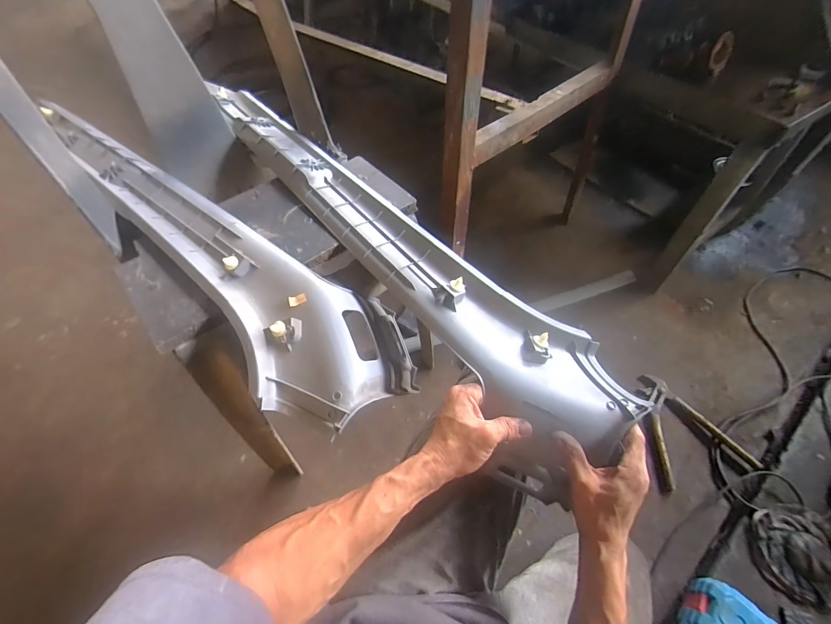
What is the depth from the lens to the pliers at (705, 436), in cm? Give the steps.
Edge pixels: (642, 374), (670, 492)
Physical span parallel to the image plane ≈ 26.3 cm
Apparent span = √((670 − 642)² + (492 − 374)²) = 121 px
Focal length ≈ 370 px
Depth = focal length × physical span ÷ apparent span = 370 × 26.3 ÷ 121 = 80.4 cm
